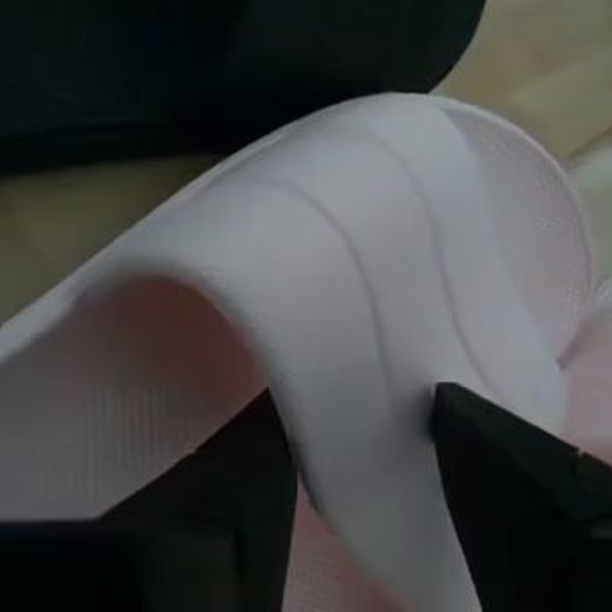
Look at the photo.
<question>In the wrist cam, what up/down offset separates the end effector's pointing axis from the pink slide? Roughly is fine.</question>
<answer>3 centimeters up in the wrist view.</answer>
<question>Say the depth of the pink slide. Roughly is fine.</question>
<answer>Maybe 10 centimeters.</answer>
